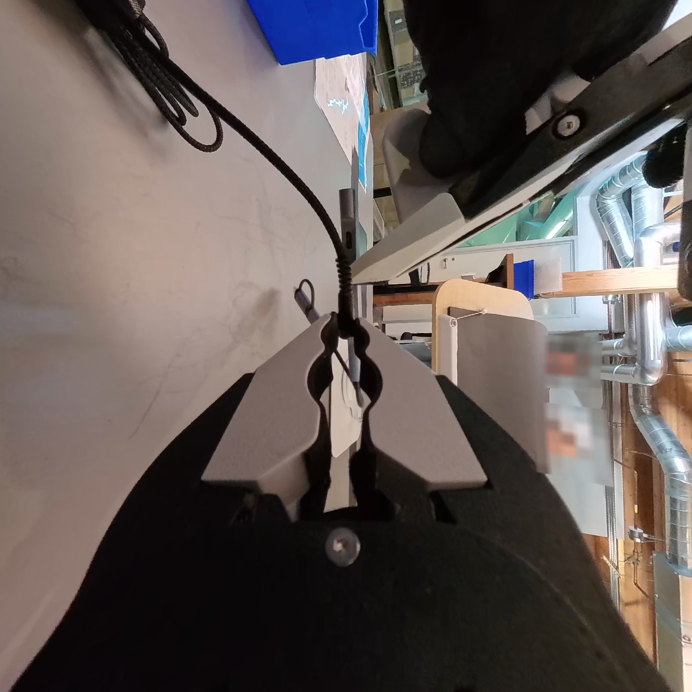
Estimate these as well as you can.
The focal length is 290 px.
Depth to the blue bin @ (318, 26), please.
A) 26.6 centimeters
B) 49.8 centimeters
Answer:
A) 26.6 centimeters
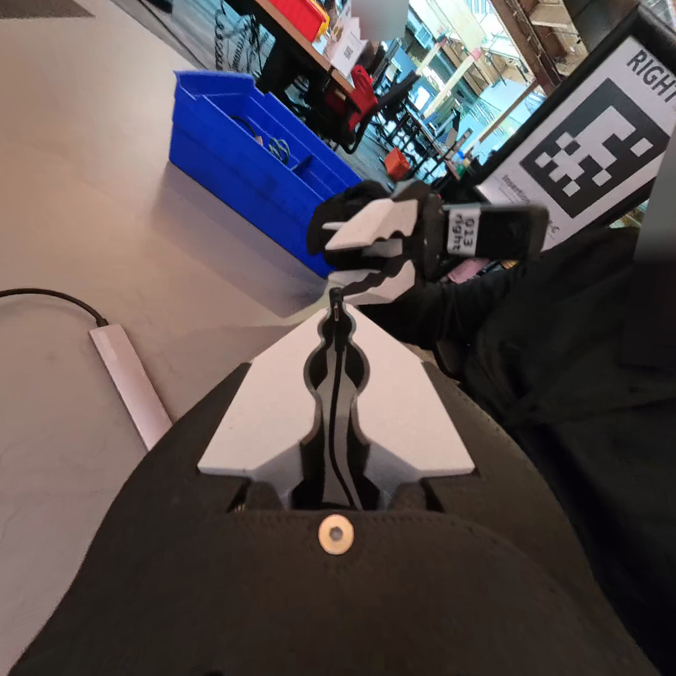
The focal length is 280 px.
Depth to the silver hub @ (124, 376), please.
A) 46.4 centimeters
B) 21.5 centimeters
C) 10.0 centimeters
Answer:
B) 21.5 centimeters
